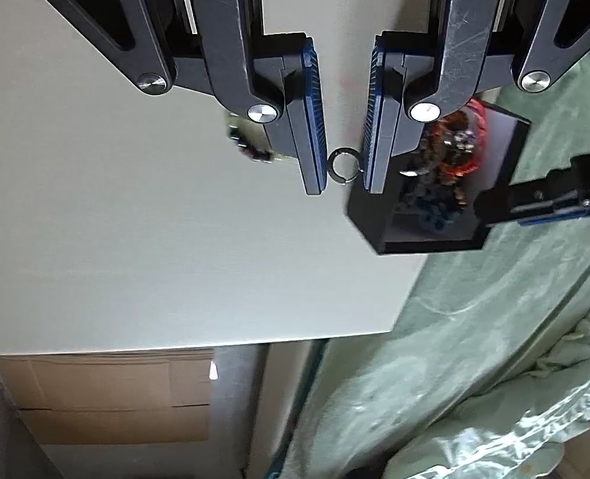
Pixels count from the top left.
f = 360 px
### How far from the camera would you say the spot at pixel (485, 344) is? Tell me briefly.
495 mm or so.

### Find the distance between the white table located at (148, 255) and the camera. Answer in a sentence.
Its depth is about 249 mm.

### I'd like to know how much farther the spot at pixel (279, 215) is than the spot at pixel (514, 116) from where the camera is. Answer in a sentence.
I'd say 63 mm.

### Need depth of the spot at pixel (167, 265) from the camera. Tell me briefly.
Looks like 258 mm.

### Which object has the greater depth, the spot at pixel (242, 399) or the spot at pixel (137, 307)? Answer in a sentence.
I think the spot at pixel (242, 399).

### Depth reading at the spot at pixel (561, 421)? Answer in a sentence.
It's about 852 mm away.

